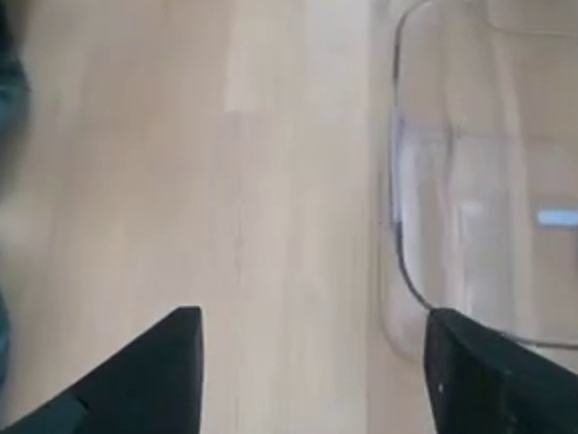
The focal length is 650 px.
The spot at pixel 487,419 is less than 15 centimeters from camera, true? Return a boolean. True
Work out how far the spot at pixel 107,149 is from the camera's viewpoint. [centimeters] The depth is 41.3 centimeters.
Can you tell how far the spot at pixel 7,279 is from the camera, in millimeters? It's 371 millimeters away.
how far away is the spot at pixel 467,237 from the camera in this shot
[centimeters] Approximately 39.2 centimeters.
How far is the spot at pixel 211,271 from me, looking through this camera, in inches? I'd estimate 14.9 inches.
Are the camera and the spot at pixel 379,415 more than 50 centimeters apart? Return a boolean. False
